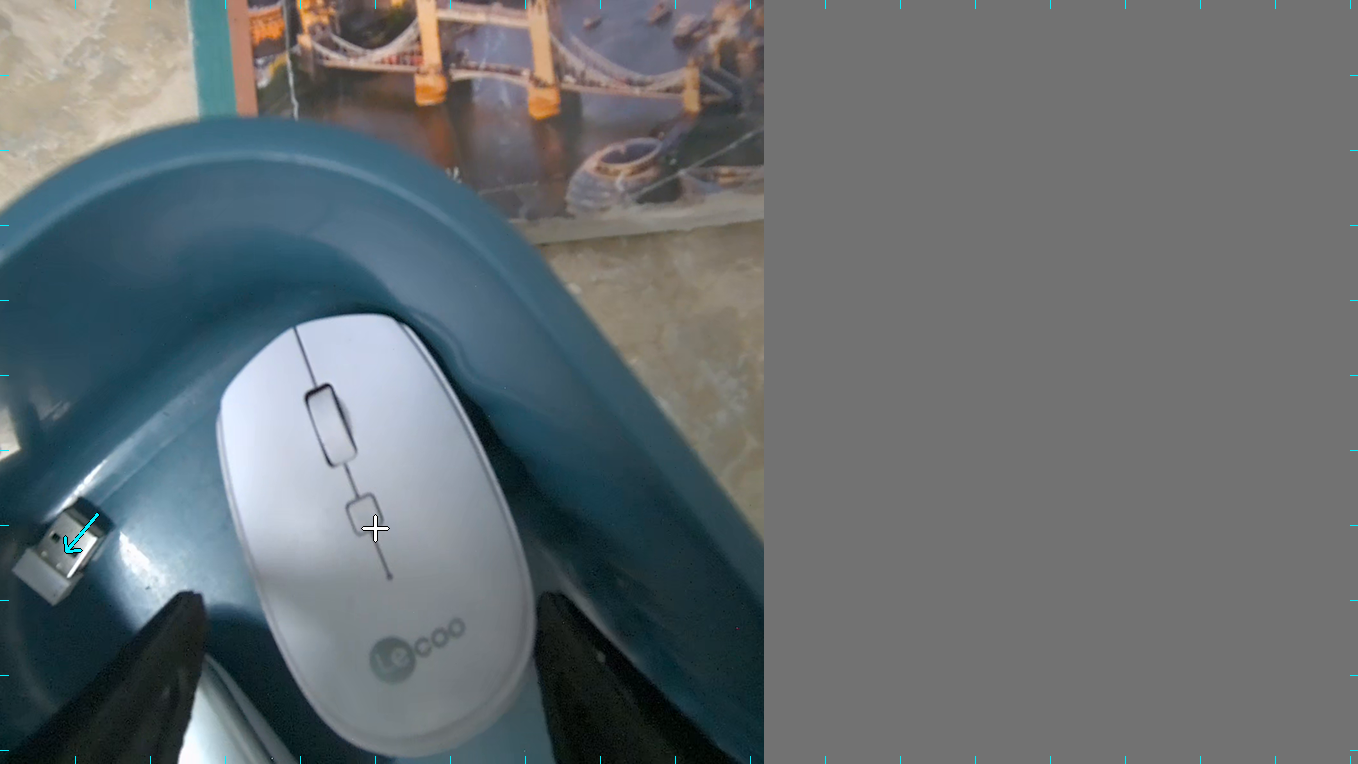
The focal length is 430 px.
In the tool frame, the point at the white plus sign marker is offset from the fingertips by 0.001 m right, 0.022 m up and 0.004 m forward.
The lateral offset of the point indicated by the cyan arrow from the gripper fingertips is 0.082 m left.
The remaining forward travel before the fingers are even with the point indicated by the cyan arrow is 0.021 m.
